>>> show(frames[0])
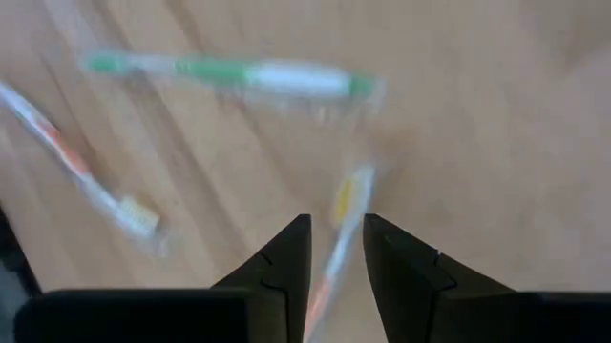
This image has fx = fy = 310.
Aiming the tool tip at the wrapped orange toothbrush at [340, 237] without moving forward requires 9 millimetres right and 42 millimetres down.
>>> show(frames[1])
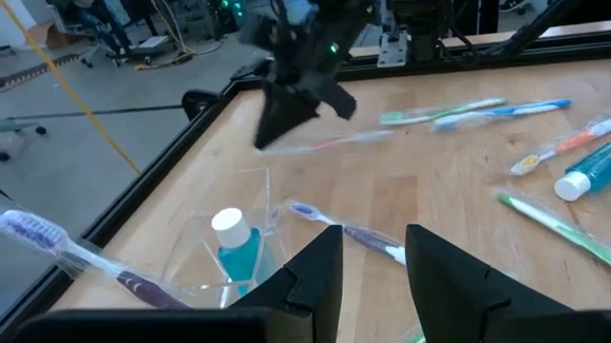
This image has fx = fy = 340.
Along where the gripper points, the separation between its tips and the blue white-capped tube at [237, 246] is 117 millimetres.
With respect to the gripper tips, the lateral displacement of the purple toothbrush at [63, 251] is 162 millimetres left.
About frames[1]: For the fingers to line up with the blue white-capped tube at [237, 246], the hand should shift 85 millimetres left.
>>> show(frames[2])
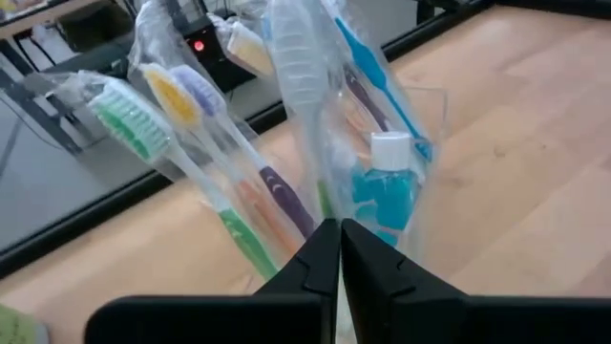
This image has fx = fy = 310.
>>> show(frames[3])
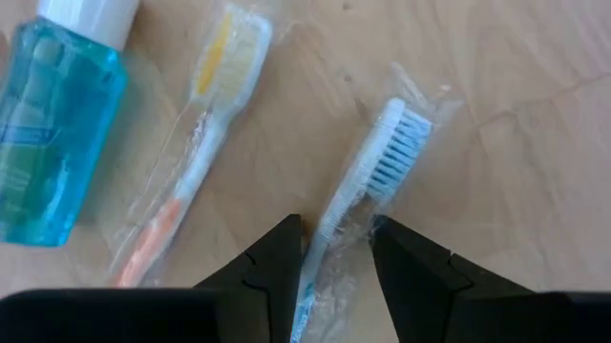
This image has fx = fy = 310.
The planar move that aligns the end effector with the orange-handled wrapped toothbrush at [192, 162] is 50 millimetres left and 22 millimetres up.
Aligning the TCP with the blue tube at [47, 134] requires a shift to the left.
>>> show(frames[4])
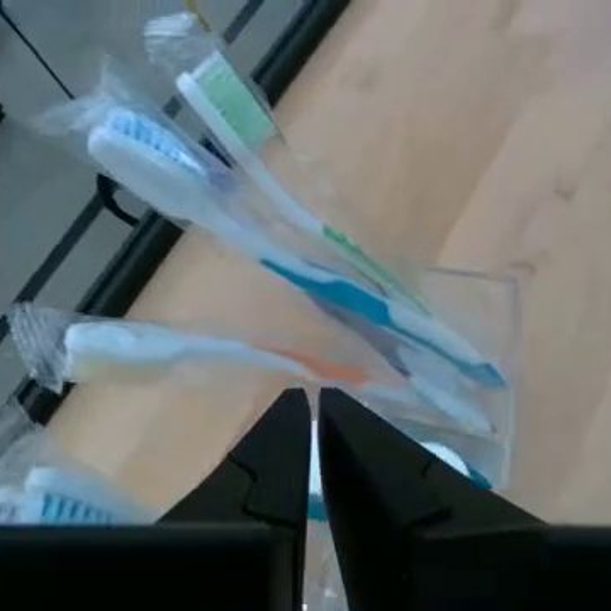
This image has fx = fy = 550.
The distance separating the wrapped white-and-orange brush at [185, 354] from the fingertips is 55 millimetres.
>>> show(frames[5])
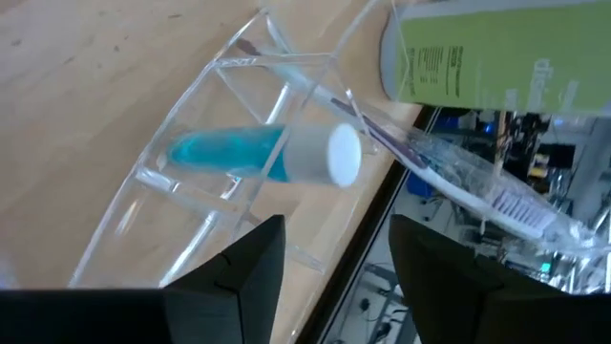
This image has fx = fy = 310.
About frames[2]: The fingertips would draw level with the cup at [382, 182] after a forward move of 65 millimetres.
